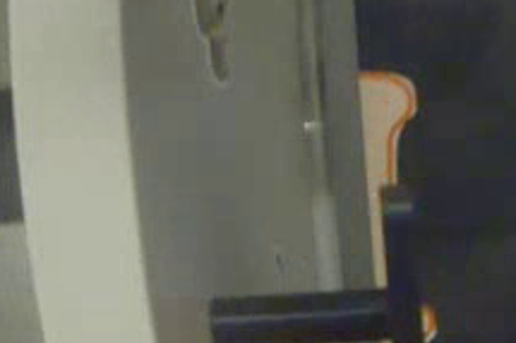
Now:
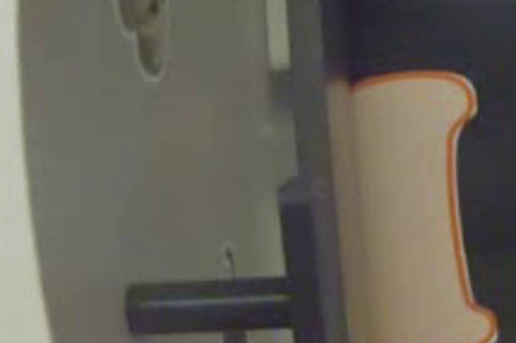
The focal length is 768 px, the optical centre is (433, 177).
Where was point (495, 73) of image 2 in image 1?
[433, 74]
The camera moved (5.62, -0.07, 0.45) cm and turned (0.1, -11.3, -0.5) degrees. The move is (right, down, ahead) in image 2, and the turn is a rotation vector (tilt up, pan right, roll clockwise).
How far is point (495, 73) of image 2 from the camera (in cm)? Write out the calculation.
Same point in image 1: (433, 74)
Lens distortion: too large to triangulate
Depth: about 47.6 cm
